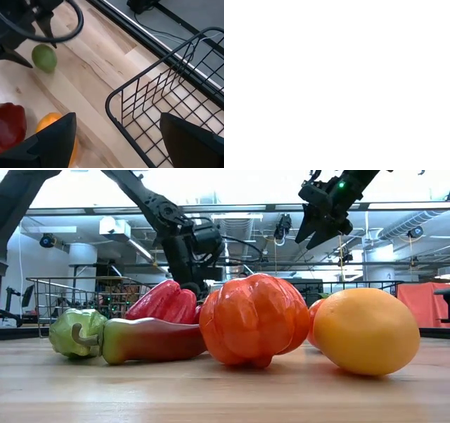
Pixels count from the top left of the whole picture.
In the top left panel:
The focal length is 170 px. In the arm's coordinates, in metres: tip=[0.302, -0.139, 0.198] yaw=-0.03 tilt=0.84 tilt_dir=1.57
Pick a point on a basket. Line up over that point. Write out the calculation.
Basket: at (190, 110)
Spot straight below the gripper: (116, 158)
Offset right in the image ≈ 0.145 m
Offset up in the image ≈ 0.086 m
Image right, in the arm's axes = (cos(yaw), sin(yaw)) = (cos(-0.03), sin(-0.03)) = (1.000, -0.030)
Image up, in the arm's axes = (-sin(yaw), cos(yaw)) = (0.030, 1.000)
Move = offset right * image right + offset up * image up = 0.145 * (1.000, -0.030) + 0.086 * (0.030, 1.000) = (0.148, 0.082) m
New position = tip + move = (0.302, -0.139) + (0.148, 0.082) = (0.450, -0.057) m
Distance to move = sqrt(0.148^2 + 0.082^2) = 0.169 m
Already lined up (within 0.02 m)? 0.169 >= 0.02, so no
